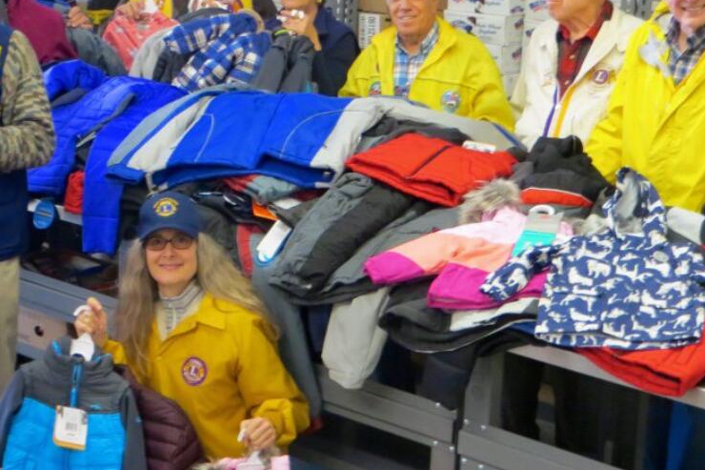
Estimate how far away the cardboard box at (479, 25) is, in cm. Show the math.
Endpoints: (445, 18), (523, 23)
Actual span ≈ 28.2 cm
Span in pixels = √((523 - 445)² + (23 - 18)²) = 78 px
Focal length ≈ 1400 px
Depth = focal length × actual span / span in pixels = 1400 × 28.2 / 78 = 506.2 cm
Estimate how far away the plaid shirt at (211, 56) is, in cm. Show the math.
Endpoints: (164, 41), (272, 41)
Actual span ≈ 35.6 cm
Span in pixels = 272 - 164 = 108 px
Depth = focal length × actual span / span in pixels = 1400 × 35.6 / 108 = 461.5 cm
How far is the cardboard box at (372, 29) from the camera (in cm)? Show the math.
Endpoints: (362, 10), (362, 49)
Actual span ≈ 15.2 cm
Span in pixels = 49 - 10 = 39 px
Depth = focal length × actual span / span in pixels = 1400 × 15.2 / 39 = 545.6 cm
